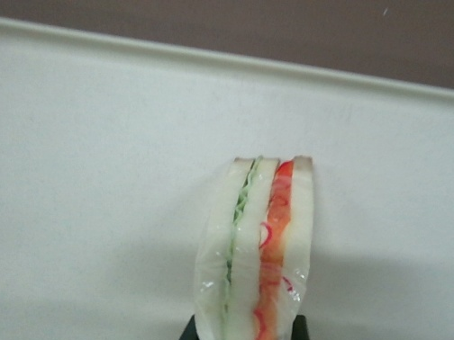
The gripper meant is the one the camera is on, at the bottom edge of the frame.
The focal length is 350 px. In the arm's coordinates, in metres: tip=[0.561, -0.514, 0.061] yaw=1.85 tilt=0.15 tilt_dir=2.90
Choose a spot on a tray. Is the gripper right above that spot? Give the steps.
Tray: pixel (114, 134)
Where the gripper would land: (250, 332)
Gap right in the image ≈ -0.077 m
Gap up in the image ≈ 0.102 m
Image right, in the arm's axes = (cos(yaw), sin(yaw)) = (cos(1.85), sin(1.85)) = (-0.276, 0.961)
Image up, in the arm's axes = (-sin(yaw), cos(yaw)) = (-0.961, -0.276)
Move = gap right × image right + gap up × image up = -0.077 × (-0.276, 0.961) + 0.102 × (-0.961, -0.276) = (-0.077, -0.102) m
New position = tip + move = (0.561, -0.514) + (-0.077, -0.102) = (0.484, -0.616) m
Length of the move = √((-0.077)² + (-0.102)²) = 0.128 m
Lined up (within 0.02 m)? 0.128 ≥ 0.02, so no
